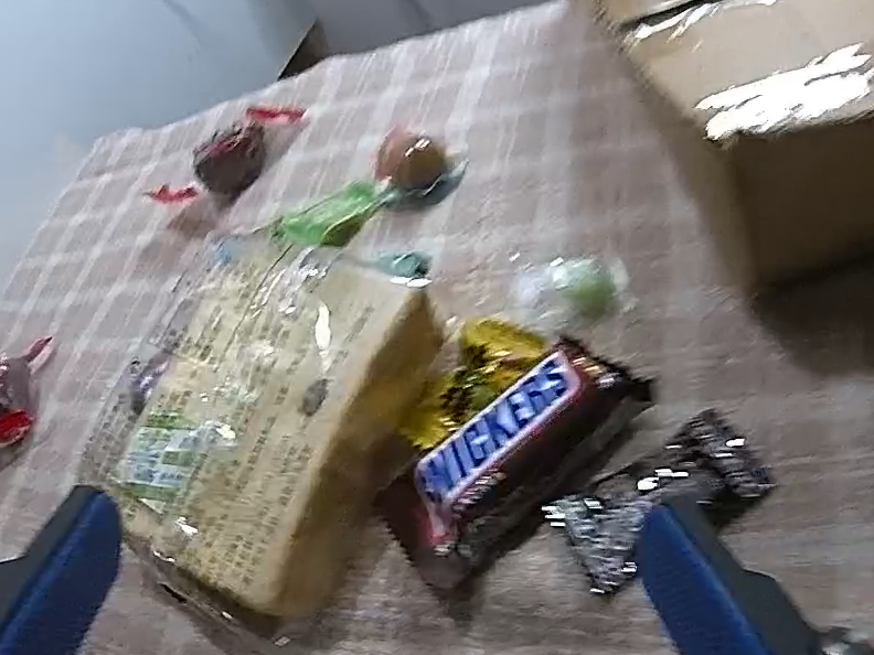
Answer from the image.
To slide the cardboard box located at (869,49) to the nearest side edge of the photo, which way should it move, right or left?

Right.

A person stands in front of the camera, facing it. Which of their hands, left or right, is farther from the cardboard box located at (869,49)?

Right.

